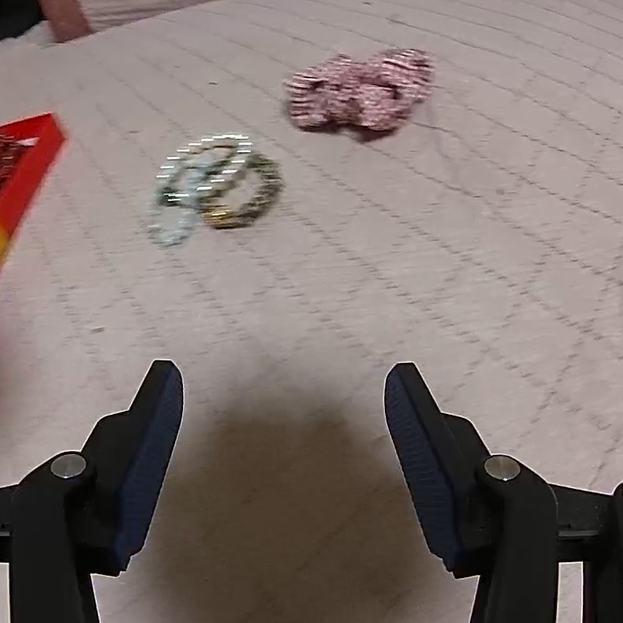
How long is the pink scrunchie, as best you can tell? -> roughly 9.2 cm
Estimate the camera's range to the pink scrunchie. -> roughly 28.0 cm
